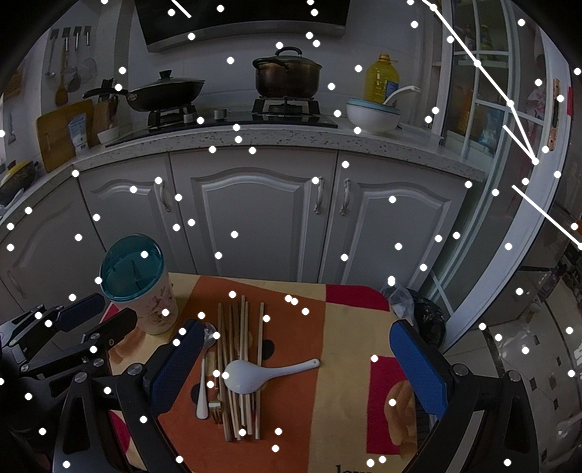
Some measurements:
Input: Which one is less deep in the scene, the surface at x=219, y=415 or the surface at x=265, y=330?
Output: The surface at x=219, y=415.
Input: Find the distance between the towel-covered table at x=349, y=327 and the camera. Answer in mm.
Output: Estimated at 370 millimetres.
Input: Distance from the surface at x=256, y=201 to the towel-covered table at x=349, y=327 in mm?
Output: About 403 millimetres, straight-line.
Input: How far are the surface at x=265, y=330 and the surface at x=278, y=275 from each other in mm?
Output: 423 millimetres
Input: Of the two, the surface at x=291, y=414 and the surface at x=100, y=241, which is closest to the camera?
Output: The surface at x=291, y=414 is the nearer one.
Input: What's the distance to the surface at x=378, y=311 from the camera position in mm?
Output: The camera is 397 millimetres from the surface at x=378, y=311.
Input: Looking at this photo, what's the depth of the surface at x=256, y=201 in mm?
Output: I'd say 590 millimetres.
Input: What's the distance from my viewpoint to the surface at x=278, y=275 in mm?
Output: Depth: 780 millimetres.
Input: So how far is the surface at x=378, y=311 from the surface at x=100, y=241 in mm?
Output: Straight line: 1013 millimetres.
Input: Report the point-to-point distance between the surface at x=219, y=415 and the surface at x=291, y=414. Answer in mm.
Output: ~101 millimetres
